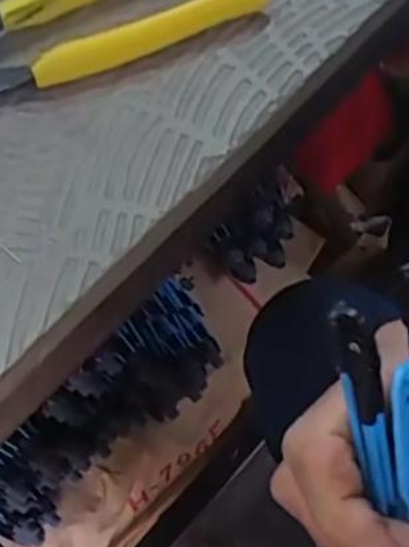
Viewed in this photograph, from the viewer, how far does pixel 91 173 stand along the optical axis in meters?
0.296

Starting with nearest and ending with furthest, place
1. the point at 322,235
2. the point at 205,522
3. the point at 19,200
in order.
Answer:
the point at 19,200
the point at 205,522
the point at 322,235

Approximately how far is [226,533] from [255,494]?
6.4 cm

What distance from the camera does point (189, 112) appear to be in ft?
1.020

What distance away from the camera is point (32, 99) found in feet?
1.030

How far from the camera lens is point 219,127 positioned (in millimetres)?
307

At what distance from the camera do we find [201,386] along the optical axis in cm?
84.8

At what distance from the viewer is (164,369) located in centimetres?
73.2

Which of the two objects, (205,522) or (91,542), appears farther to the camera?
(205,522)

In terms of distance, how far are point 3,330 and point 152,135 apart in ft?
0.328

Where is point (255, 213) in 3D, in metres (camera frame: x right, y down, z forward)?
(0.056, -0.063, 0.820)

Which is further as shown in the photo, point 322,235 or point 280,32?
point 322,235

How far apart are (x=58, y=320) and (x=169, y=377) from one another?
0.483 meters

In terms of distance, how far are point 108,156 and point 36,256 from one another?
52 mm

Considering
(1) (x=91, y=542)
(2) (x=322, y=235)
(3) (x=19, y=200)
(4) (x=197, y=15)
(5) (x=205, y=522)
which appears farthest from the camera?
(2) (x=322, y=235)

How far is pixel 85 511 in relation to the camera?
31.09 inches

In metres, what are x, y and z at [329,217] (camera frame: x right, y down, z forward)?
(0.169, -0.073, 1.020)

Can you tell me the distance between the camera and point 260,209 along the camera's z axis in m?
0.816

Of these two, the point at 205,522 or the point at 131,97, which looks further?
the point at 205,522

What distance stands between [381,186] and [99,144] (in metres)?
0.750

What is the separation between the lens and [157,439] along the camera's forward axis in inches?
32.79

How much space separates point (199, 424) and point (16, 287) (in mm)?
624

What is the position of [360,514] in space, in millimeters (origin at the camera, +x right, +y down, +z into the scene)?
(40, 62, 183)
